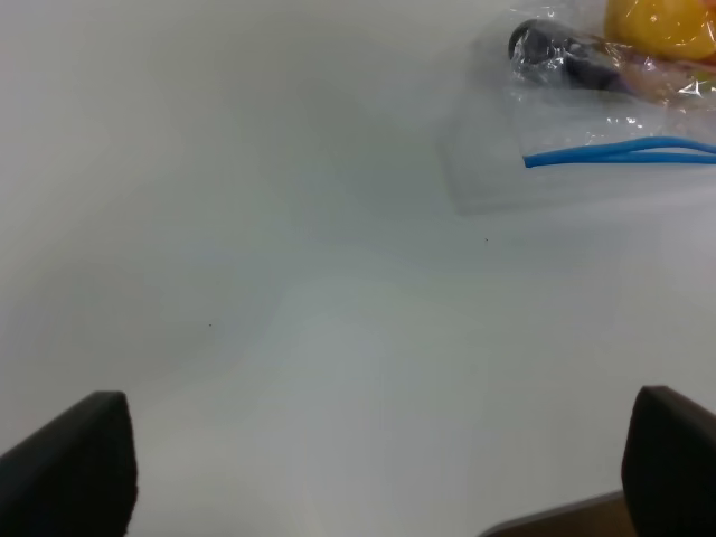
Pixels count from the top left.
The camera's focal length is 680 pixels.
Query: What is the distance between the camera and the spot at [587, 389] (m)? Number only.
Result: 0.431
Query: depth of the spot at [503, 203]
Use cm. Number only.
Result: 52.2
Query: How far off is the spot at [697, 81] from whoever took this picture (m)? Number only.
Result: 0.576
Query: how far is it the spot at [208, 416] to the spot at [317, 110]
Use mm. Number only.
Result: 279
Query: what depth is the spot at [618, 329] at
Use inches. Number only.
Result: 18.0
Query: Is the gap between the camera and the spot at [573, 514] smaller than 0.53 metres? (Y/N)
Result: Y
